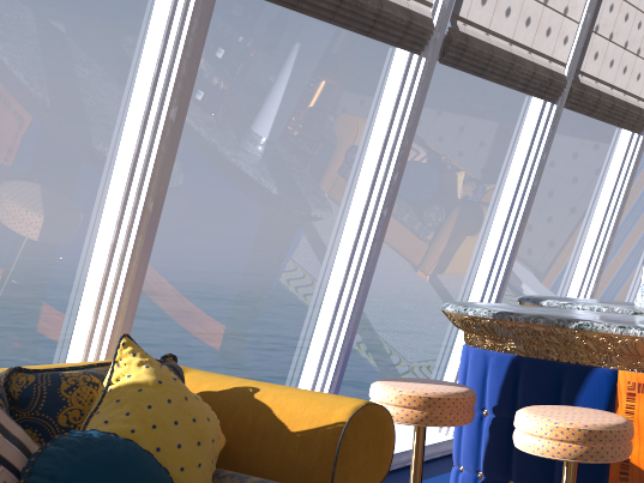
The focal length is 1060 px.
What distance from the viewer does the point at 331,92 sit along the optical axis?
26050 millimetres

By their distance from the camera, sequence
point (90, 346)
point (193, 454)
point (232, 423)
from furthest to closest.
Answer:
point (90, 346) > point (232, 423) > point (193, 454)

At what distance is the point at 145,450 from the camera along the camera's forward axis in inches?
105

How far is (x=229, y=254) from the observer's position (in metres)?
25.2

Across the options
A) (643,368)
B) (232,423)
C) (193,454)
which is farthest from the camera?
(643,368)

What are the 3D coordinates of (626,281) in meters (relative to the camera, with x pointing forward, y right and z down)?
(30.24, 8.85, 1.14)

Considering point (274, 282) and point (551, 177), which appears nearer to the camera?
point (274, 282)

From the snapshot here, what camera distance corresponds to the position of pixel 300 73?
1013 inches

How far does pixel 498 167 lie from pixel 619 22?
21490 mm

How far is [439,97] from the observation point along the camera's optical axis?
27.1 meters

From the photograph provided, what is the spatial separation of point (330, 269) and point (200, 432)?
77.1 ft

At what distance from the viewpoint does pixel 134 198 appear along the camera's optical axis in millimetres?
3897

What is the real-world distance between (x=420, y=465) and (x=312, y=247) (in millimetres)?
22199

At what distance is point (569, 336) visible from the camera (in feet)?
12.4

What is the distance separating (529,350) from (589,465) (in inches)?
19.0

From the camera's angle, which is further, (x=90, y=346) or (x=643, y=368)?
(x=90, y=346)

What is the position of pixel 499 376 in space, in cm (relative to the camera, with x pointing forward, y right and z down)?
(402, 68, 52)

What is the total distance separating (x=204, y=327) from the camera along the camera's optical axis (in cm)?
2520

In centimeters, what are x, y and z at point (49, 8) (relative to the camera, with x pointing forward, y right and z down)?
(2350, -569, -489)

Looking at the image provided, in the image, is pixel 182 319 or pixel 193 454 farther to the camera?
pixel 182 319

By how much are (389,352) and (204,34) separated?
23.9 meters

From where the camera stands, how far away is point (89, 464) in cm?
244

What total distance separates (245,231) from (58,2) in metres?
6.34
